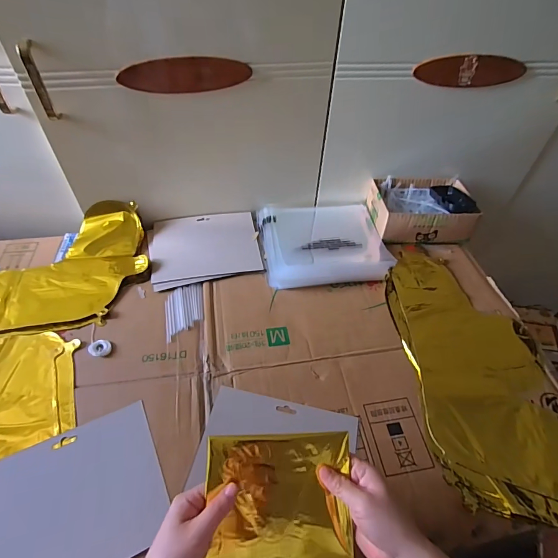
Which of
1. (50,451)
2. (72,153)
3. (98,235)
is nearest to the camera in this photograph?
(50,451)

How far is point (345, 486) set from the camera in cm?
36.9

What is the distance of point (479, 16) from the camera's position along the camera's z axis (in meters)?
0.673

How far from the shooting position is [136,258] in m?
0.651

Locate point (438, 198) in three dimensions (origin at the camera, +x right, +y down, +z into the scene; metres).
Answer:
(0.312, -0.158, 0.710)

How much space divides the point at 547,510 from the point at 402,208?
52.5 centimetres

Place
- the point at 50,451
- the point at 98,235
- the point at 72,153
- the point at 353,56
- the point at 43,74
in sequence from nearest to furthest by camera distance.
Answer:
the point at 50,451
the point at 43,74
the point at 72,153
the point at 98,235
the point at 353,56

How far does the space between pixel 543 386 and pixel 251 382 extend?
437 millimetres

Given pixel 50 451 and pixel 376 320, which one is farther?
pixel 376 320

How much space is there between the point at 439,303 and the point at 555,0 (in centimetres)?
54.2

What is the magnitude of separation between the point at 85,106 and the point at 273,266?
38.3 centimetres

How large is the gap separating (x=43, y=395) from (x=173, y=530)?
0.285 metres

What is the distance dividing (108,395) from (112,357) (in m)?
0.057

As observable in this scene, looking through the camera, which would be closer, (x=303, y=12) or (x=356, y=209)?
(x=303, y=12)

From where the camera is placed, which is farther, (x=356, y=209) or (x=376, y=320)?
(x=356, y=209)

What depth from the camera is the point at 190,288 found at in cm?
62.6

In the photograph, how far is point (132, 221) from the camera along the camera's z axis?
68.2 cm

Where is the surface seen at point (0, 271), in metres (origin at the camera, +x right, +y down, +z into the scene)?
(-0.490, -0.013, 0.637)

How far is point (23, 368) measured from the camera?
20.52 inches

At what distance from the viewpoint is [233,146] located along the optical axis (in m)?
0.678

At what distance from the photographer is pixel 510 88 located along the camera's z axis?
2.213 ft

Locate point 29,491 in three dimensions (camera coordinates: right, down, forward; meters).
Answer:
(-0.294, 0.250, 0.426)

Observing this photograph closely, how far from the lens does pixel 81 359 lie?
0.530 meters
